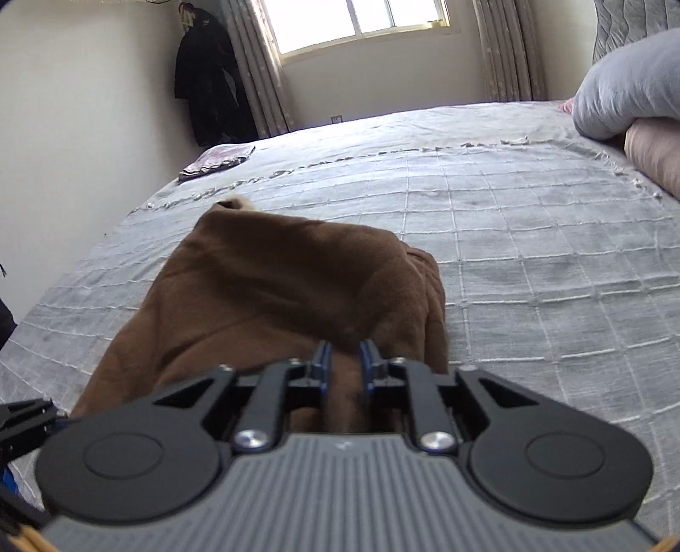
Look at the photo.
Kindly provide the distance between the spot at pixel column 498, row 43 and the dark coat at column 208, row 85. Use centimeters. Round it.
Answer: Estimated: 206 cm.
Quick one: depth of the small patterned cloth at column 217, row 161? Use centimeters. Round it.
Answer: That's 118 cm.
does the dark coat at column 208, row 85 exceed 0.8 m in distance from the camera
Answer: yes
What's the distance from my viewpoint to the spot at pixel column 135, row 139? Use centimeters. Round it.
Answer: Looks like 157 cm.
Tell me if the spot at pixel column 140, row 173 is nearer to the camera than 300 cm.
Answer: yes
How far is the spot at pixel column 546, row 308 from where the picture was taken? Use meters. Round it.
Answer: I'd say 0.25 m.
